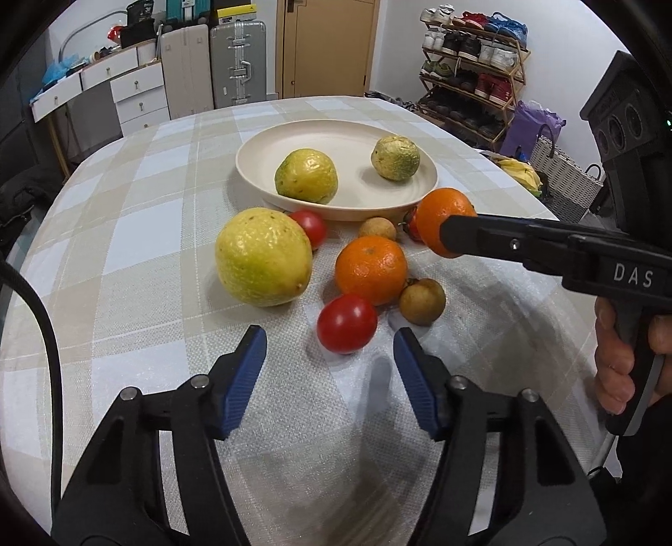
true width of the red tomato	2.8 cm.
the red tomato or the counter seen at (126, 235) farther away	The counter.
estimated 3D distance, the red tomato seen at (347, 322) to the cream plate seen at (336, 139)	25.7 cm.
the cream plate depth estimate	29.7 cm.
